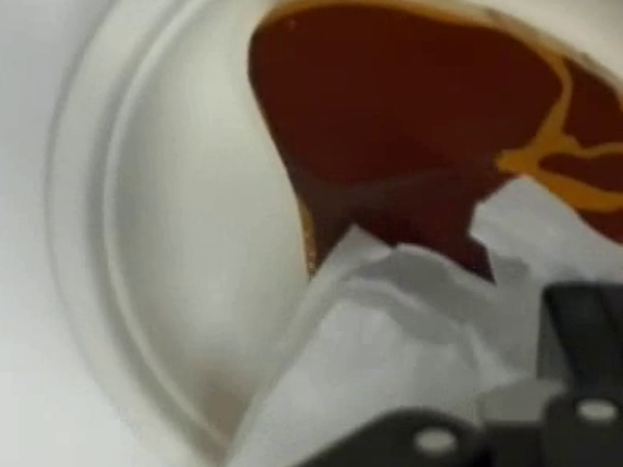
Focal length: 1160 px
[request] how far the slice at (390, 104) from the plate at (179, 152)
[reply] Around 4.6 centimeters.
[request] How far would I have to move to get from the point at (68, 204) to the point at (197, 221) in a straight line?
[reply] Around 2.7 centimeters.
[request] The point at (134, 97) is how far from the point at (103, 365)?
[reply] Around 6.1 centimeters.
